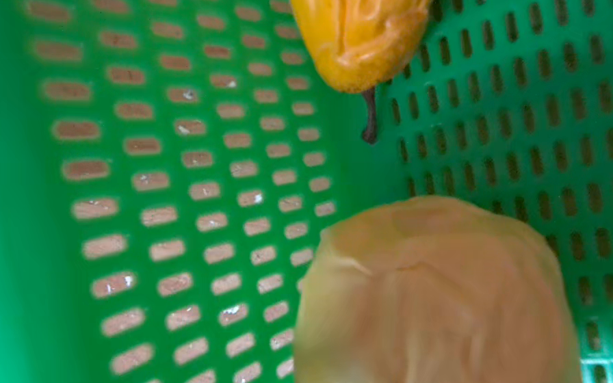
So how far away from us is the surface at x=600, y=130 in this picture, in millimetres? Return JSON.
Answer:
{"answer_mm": 109}
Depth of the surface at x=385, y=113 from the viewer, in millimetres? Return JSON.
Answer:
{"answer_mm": 147}
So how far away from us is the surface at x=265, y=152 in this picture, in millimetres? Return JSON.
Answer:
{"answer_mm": 136}
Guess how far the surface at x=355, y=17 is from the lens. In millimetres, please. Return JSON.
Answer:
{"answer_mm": 116}
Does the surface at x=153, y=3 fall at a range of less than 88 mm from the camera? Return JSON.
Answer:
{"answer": false}
